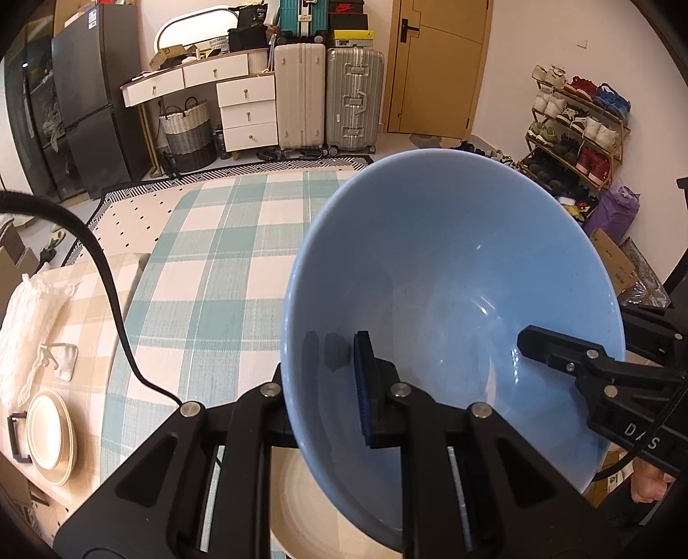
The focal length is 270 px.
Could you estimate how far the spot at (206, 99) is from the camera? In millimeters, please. 1999 mm
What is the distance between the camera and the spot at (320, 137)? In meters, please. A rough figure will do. 2.43 m
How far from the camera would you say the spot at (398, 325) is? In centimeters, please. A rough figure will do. 17 cm
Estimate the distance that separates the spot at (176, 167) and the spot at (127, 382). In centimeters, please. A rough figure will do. 262 cm
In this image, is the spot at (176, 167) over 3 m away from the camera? Nope
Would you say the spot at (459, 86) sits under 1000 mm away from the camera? Nope
